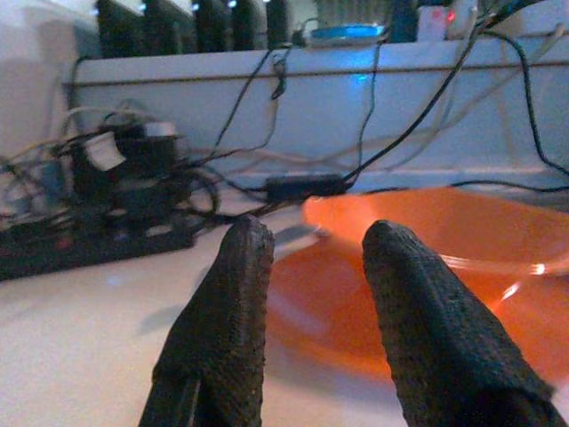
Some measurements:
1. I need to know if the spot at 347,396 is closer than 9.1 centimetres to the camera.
No.
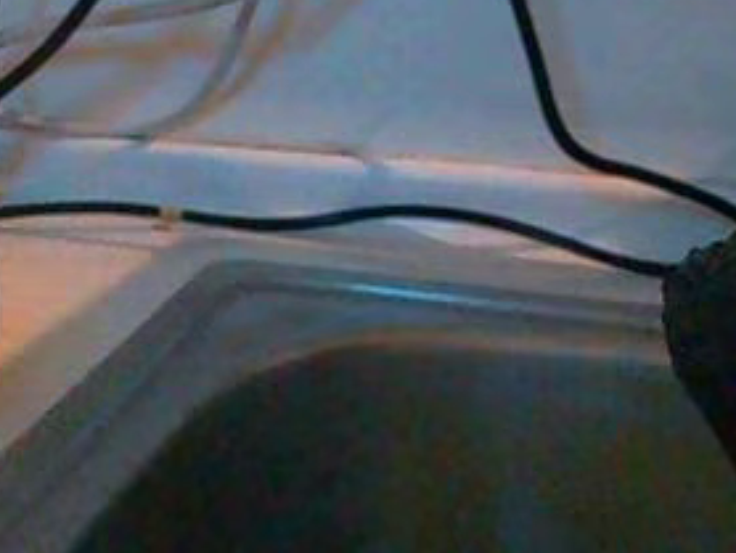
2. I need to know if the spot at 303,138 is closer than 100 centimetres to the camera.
Yes.
